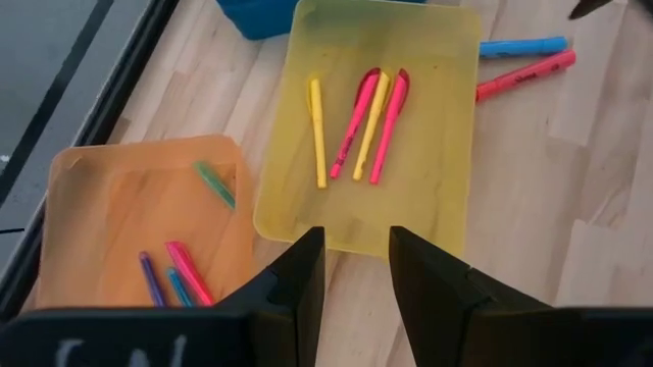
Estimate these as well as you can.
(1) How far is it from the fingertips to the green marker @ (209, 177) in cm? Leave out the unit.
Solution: 30.1
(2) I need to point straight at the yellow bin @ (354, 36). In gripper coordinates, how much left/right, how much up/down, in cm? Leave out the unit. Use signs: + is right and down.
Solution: +1.9, -9.1
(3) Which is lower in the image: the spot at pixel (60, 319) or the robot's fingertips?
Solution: the spot at pixel (60, 319)
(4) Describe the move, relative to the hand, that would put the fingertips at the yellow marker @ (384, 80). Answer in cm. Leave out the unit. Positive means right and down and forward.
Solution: +5.1, -4.2, +29.7
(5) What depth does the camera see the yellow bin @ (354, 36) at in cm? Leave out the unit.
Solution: 40.0
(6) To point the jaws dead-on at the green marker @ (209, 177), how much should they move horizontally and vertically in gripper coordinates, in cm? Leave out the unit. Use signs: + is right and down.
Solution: -14.6, +6.2
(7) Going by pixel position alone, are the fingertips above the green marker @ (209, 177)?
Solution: no
